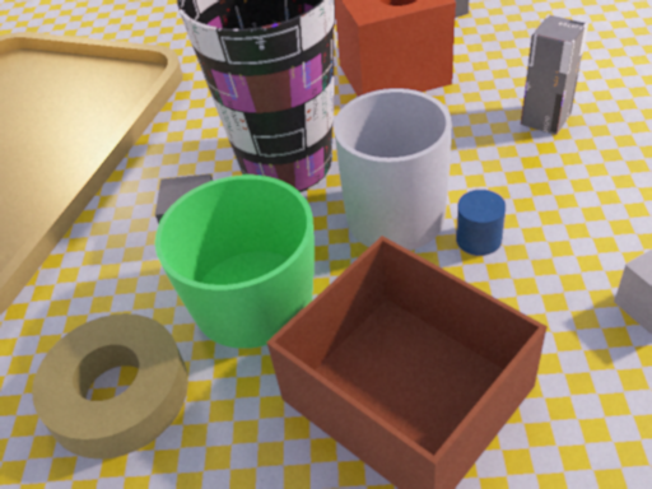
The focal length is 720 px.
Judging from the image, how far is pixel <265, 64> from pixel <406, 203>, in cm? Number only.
10
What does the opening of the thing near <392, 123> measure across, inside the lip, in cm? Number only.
6
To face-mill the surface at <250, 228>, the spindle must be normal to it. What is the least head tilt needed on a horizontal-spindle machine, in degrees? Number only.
7
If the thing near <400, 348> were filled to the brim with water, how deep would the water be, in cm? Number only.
4
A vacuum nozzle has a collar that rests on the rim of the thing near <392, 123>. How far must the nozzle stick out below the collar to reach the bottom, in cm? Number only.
6
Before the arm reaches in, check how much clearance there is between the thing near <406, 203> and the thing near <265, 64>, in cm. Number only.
2
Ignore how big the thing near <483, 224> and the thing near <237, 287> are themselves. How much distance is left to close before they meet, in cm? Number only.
8
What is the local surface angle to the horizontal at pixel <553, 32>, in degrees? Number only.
2
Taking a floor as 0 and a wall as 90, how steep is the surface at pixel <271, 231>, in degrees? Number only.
83
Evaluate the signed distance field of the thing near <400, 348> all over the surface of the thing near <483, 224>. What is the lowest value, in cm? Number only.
5
